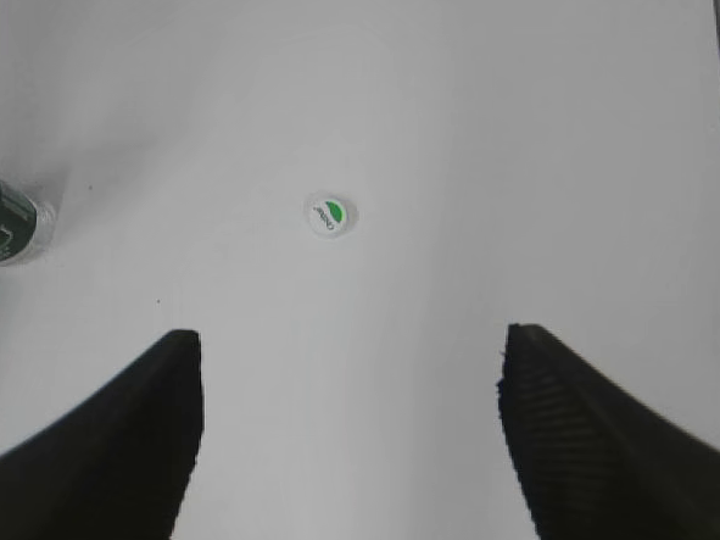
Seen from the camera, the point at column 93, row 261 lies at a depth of 18.8 in.
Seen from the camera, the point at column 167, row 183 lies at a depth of 19.3 in.
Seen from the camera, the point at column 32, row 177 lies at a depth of 19.3 in.
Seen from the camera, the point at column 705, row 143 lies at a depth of 19.6 in.
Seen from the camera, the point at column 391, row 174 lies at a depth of 19.4 in.
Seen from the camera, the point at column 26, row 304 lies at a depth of 18.5 in.
